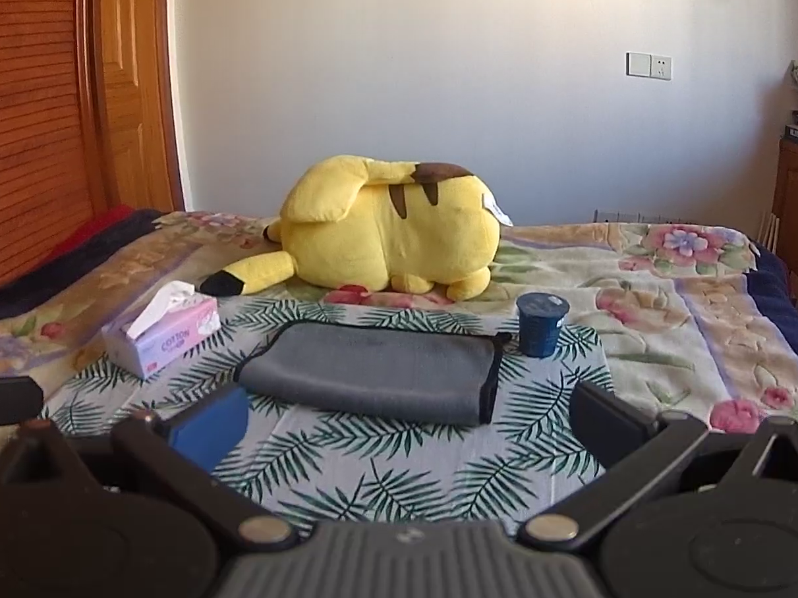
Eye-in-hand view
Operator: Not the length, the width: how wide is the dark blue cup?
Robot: Roughly 5.3 cm.
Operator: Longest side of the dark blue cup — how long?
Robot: Roughly 8.4 cm.
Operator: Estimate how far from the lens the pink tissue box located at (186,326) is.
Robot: Roughly 61.0 cm.
